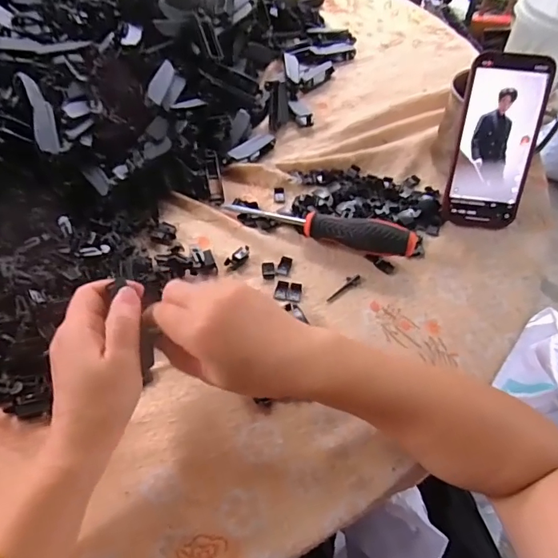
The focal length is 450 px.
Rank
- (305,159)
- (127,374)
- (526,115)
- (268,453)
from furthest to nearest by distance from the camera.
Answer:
(305,159)
(526,115)
(268,453)
(127,374)

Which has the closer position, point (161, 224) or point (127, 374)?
point (127, 374)

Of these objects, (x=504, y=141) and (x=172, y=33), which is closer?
(x=504, y=141)

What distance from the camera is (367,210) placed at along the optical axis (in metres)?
0.480

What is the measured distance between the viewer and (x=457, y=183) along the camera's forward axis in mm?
461

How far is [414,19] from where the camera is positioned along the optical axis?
0.719 metres

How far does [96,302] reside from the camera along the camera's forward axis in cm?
30.3

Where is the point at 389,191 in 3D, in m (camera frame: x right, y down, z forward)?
(0.123, -0.096, 0.499)

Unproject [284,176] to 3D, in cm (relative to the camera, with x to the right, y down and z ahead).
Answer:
(0.7, -11.3, 50.9)

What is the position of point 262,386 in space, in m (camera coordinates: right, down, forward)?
(-0.010, 0.068, 0.277)

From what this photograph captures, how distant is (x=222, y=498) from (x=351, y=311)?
0.196m

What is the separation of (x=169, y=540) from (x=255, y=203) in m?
0.328

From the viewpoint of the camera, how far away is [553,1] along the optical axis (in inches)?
17.84

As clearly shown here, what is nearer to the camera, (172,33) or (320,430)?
(320,430)

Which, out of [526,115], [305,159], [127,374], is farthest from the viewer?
[305,159]

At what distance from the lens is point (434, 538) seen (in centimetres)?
45.8

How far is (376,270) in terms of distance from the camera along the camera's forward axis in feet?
1.437

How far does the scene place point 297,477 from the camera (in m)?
0.326

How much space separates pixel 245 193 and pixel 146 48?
0.673ft

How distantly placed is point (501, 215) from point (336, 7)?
1.561 feet

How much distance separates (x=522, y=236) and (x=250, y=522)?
1.258 ft

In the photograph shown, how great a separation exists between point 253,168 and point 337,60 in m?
0.260

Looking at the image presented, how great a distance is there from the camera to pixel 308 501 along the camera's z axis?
0.316 m
